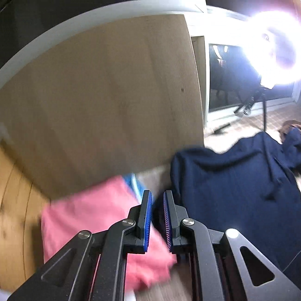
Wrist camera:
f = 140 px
- depth reading for the navy garment at (x=228, y=185): 12.3 inches.
- Euclidean distance point (x=261, y=235) to the wooden board at (x=101, y=92): 19.0 inches.
- spatial distance the navy garment at (x=228, y=185) to the folded pink cloth at (x=94, y=215): 12.6 inches.
- depth of the folded pink cloth at (x=94, y=215): 9.8 inches.
- more distant: point (x=243, y=168) or point (x=126, y=78): Point (x=243, y=168).
